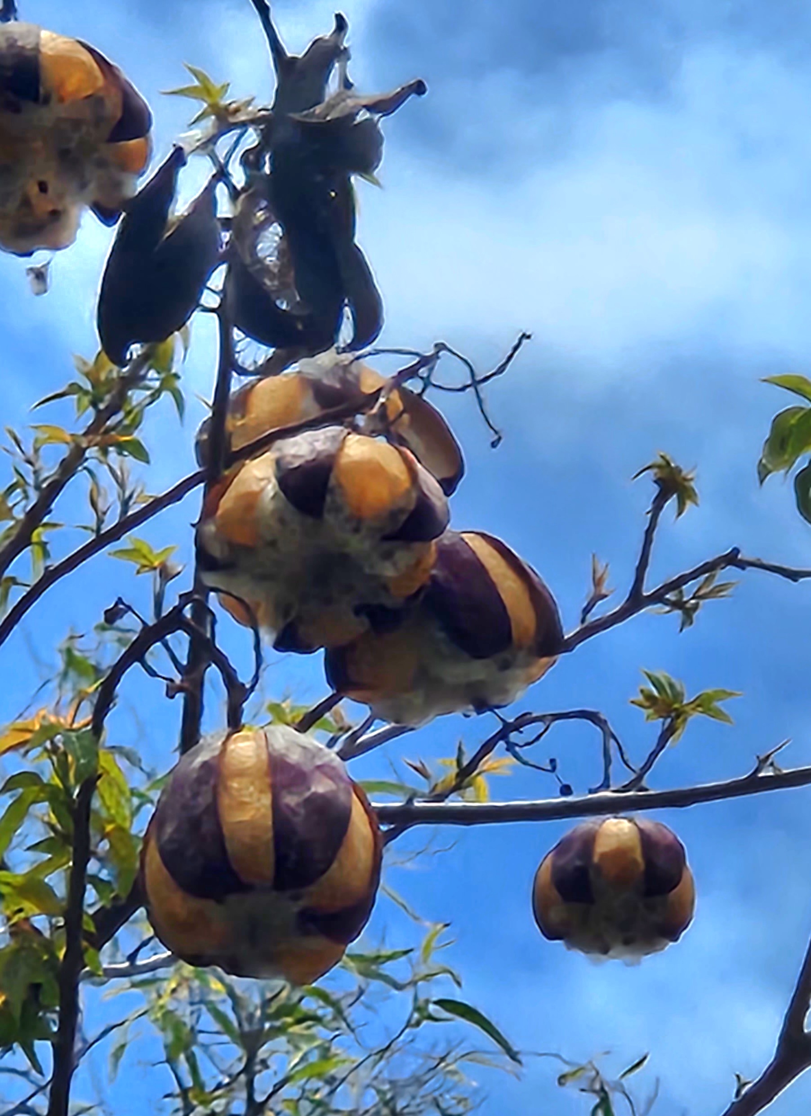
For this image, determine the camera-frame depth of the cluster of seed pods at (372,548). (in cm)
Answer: 108.0 cm.
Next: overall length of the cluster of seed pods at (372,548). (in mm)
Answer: 188 mm.
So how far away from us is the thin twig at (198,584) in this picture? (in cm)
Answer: 119.4 cm.
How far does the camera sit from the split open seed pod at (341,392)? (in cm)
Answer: 119.1 cm.
